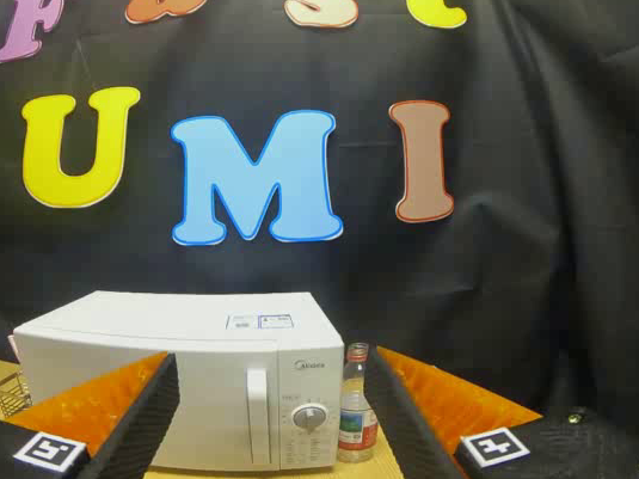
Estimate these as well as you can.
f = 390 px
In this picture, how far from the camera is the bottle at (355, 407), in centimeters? In camera coordinates, the bottle at (355, 407) has a depth of 44.1 centimetres.
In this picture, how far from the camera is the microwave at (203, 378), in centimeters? In camera coordinates, the microwave at (203, 378) has a depth of 38.0 centimetres.
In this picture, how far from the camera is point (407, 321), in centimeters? In camera coordinates, point (407, 321) has a depth of 80.3 centimetres.
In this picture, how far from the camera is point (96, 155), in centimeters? In camera coordinates, point (96, 155) has a depth of 73.6 centimetres.
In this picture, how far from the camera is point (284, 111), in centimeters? In camera coordinates, point (284, 111) has a depth of 77.6 centimetres.
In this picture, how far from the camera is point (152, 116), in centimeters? In camera coordinates, point (152, 116) has a depth of 75.4 centimetres.
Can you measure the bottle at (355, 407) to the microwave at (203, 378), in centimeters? The vector from the bottle at (355, 407) to the microwave at (203, 378) has a length of 19.0 centimetres.
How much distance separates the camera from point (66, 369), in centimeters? The photo places point (66, 369) at a depth of 36.1 centimetres.
